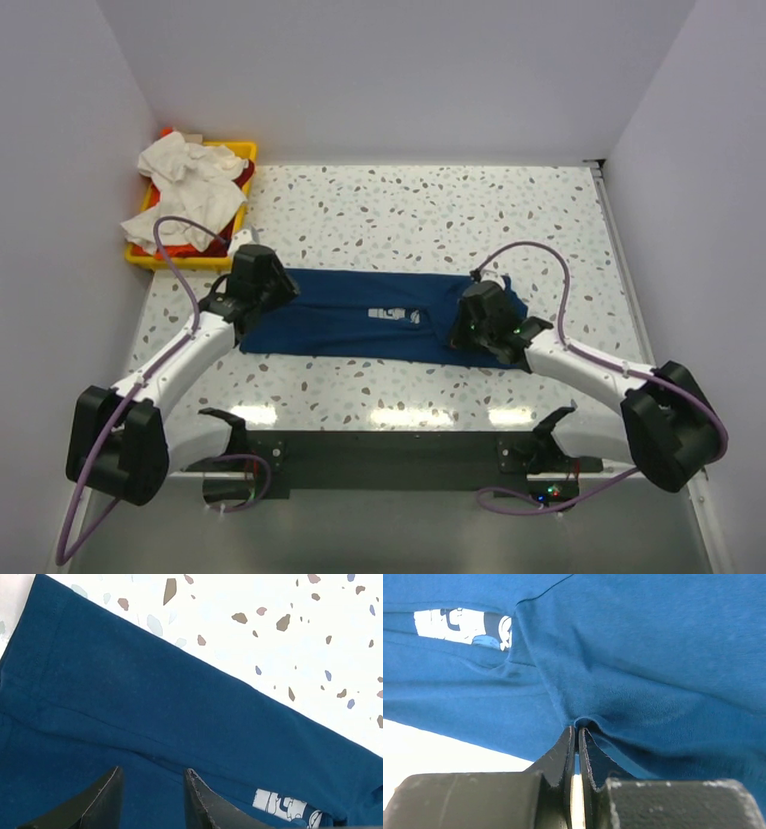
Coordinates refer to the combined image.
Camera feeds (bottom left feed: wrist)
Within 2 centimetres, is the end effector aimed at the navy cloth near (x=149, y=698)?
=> No.
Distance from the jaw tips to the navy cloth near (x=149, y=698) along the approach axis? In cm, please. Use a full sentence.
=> The along-axis distance from the fingertips to the navy cloth near (x=149, y=698) works out to 9.9 centimetres.
